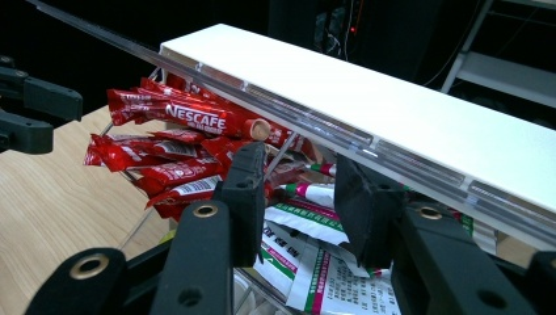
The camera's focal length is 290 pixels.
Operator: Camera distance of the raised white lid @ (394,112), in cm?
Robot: 15.7cm
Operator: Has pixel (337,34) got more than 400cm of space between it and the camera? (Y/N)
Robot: N
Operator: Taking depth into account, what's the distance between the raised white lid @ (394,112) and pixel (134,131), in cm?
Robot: 50.5cm
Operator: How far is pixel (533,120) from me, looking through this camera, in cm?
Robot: 170.6cm
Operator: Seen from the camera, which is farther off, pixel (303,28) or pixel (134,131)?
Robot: pixel (303,28)
